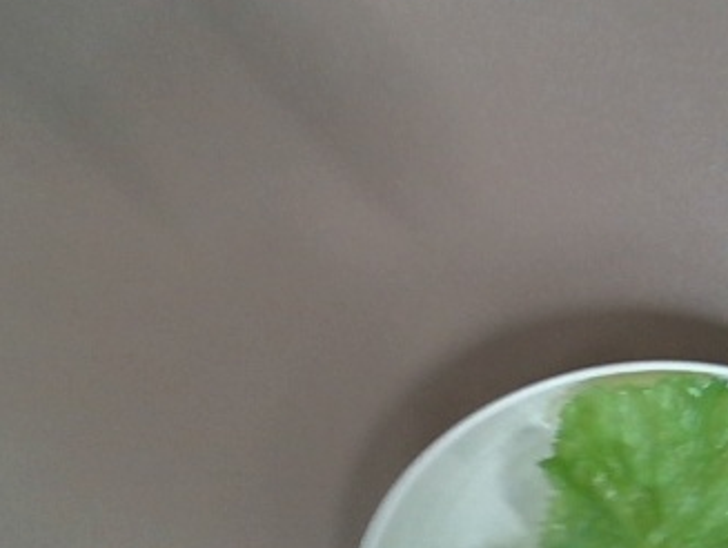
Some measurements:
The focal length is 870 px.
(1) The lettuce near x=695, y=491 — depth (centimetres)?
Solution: 29.2 cm
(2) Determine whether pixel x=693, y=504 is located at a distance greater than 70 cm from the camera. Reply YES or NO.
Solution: NO
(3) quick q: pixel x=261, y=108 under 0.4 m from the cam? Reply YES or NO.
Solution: YES
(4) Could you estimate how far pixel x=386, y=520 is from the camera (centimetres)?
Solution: 30.6 cm
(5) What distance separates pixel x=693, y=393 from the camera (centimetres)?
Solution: 28.3 cm
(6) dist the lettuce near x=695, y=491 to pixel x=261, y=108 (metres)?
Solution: 0.205 m
